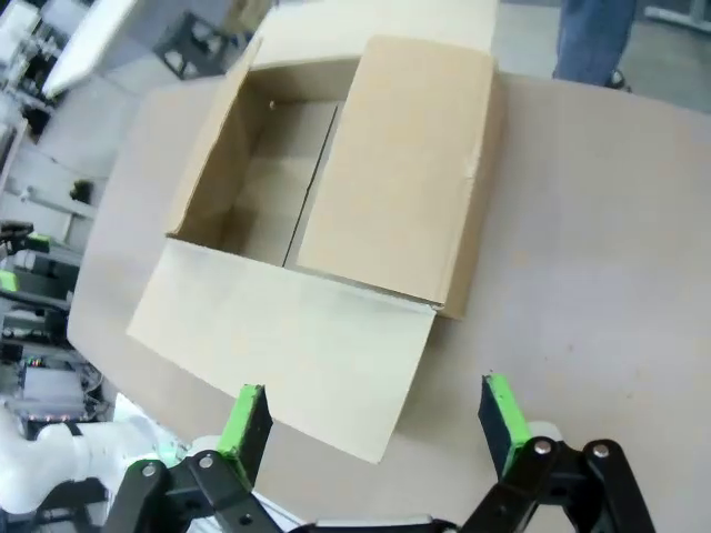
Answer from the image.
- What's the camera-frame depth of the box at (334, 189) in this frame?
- about 332 millimetres
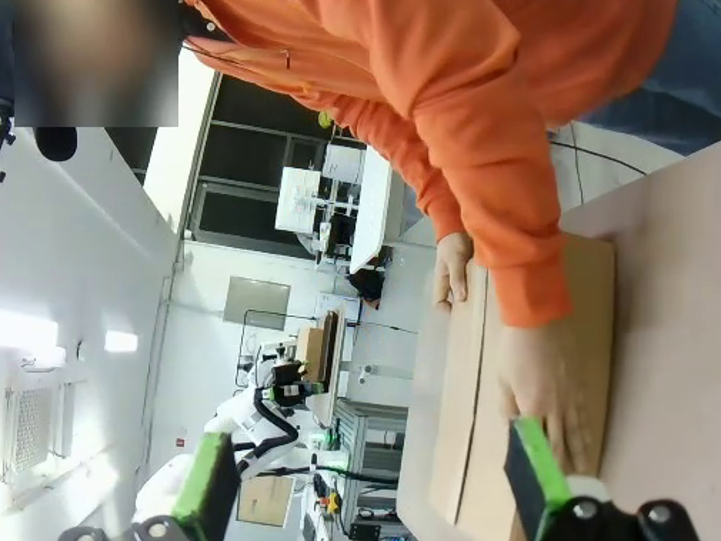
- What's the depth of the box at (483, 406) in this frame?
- about 584 millimetres
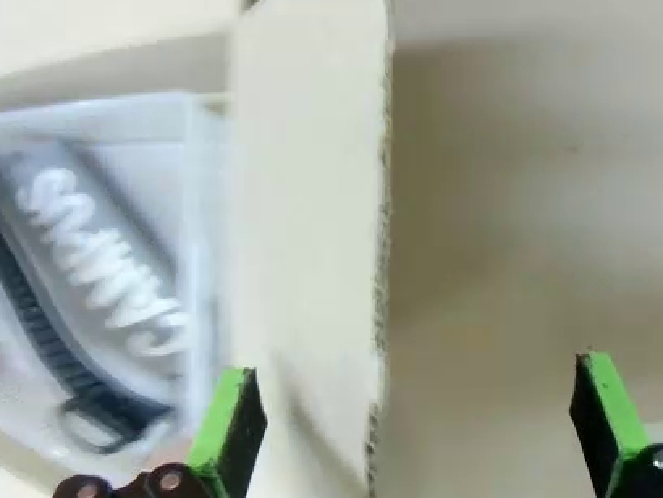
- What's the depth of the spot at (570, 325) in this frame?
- about 267 millimetres
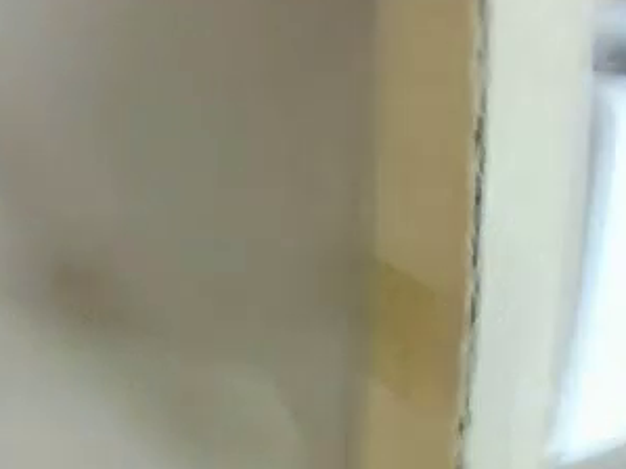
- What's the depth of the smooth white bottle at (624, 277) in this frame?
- about 249 millimetres
